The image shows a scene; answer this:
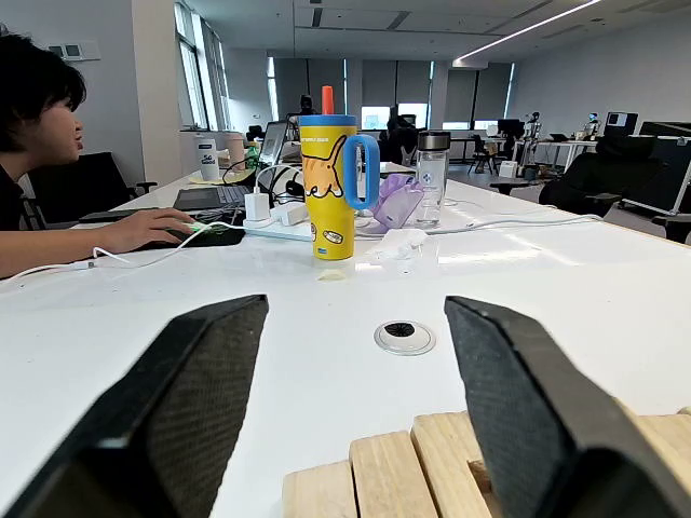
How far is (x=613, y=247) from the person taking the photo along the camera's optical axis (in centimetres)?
56.3

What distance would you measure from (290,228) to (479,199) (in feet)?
2.062

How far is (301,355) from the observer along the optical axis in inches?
11.70

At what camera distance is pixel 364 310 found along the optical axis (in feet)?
1.227

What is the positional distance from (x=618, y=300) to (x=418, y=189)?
1.248ft

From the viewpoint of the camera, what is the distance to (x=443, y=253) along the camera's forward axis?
551mm

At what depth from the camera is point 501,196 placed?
1003mm

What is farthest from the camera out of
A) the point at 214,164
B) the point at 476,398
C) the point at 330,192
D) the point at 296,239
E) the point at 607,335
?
the point at 214,164

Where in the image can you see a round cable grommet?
[405,336]

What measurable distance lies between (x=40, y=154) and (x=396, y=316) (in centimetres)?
88.3

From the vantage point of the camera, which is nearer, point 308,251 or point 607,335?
point 607,335

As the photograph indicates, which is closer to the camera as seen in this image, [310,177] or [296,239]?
[310,177]

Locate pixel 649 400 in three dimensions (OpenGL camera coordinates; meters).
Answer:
(0.220, -0.088, -0.240)

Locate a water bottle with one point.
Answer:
(433, 172)

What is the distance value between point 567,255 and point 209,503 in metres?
0.608

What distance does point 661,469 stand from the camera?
0.136 ft

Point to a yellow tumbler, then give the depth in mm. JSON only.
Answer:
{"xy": [329, 188], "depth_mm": 478}

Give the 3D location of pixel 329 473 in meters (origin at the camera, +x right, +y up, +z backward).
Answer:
(-0.012, -0.103, -0.177)

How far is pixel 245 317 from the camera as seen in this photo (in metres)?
0.084

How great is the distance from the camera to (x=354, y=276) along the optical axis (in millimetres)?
466
